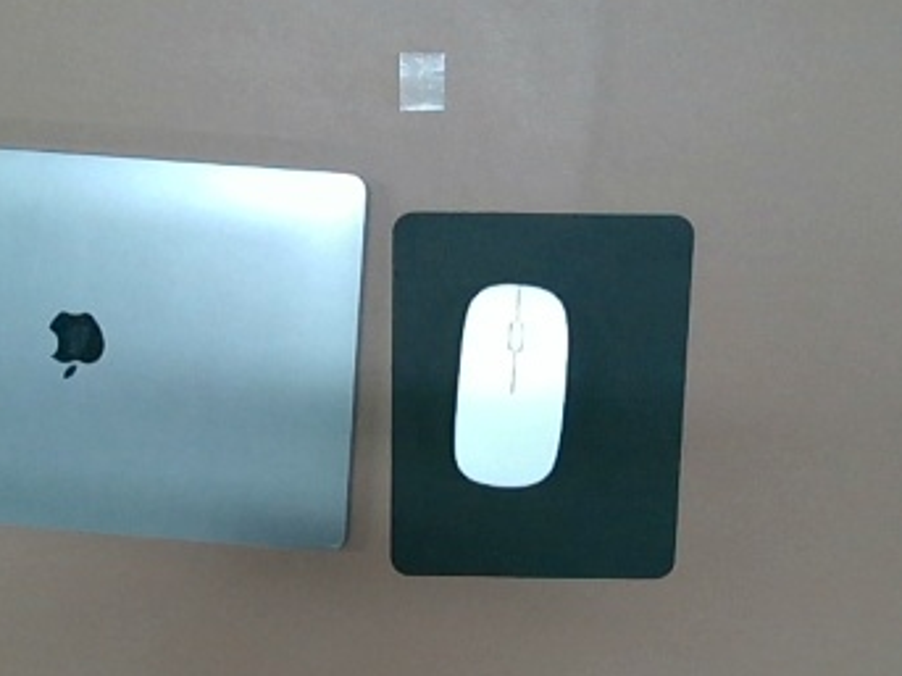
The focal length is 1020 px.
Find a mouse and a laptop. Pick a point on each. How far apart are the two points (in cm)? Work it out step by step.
Mouse: pixel (514, 351), depth ≈ 56.7 cm
Laptop: pixel (69, 340), depth ≈ 56.4 cm
Offset in the image plane ≈ 24.6 cm
Depth offset = 56.7 - 56.4 = 0.3 cm
Distance = sqrt(offset in the image plane^2 + depth offset^2) = sqrt(24.6^2 + 0.3^2) = 24.6 cm
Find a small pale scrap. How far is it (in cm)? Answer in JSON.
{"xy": [422, 64], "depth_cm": 54.2}
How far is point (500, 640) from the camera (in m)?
0.597
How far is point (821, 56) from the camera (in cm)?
53.7
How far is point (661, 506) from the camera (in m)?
0.581
